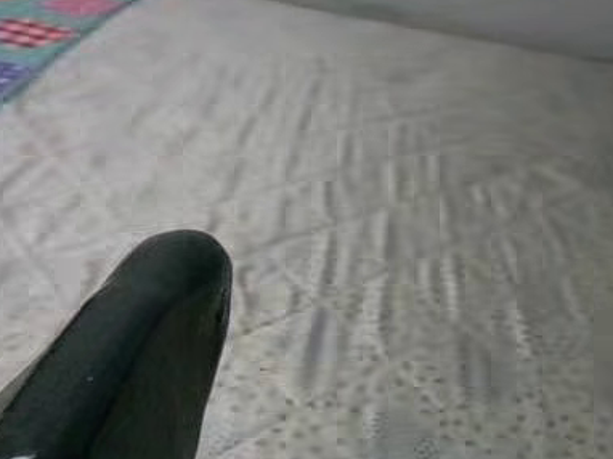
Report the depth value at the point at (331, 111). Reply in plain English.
Measured from the camera, the point at (331, 111) is 977 millimetres away.
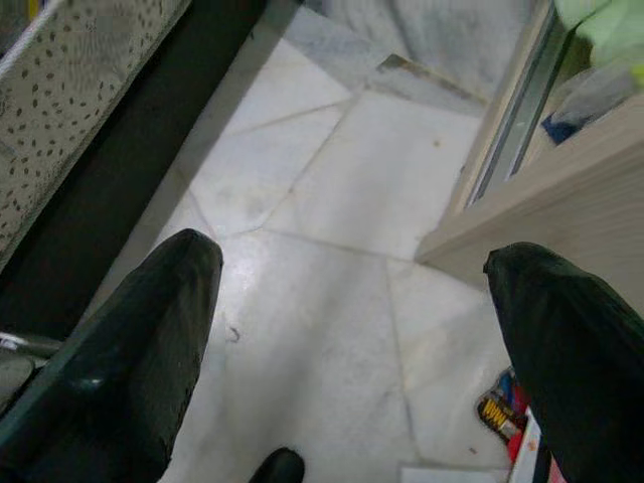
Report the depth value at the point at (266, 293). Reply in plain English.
Measured from the camera, the point at (266, 293) is 649 millimetres away.
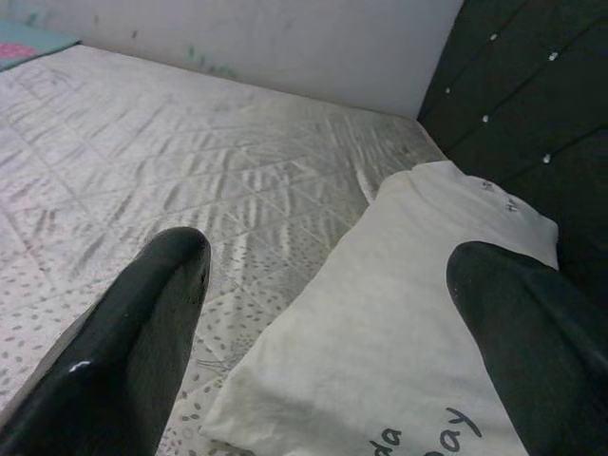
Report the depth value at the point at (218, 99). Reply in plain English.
Measured from the camera, the point at (218, 99) is 1132 millimetres away.
